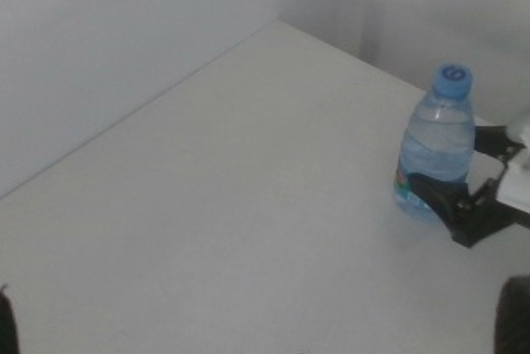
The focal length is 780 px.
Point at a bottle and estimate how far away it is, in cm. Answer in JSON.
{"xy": [439, 140], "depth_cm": 66.2}
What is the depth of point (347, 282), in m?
0.710
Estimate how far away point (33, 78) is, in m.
0.757
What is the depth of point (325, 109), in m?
0.886
